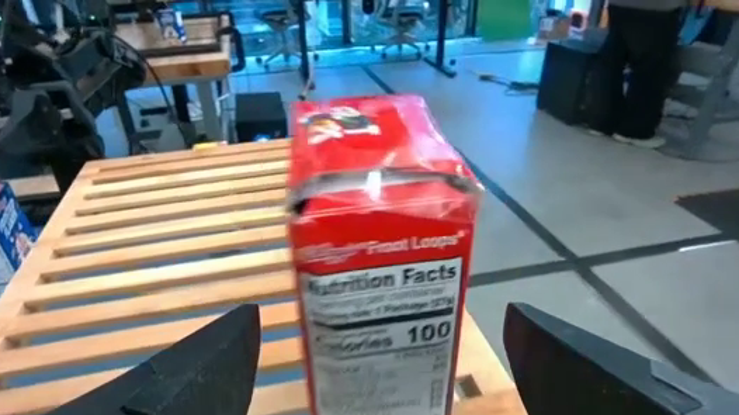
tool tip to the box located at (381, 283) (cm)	2
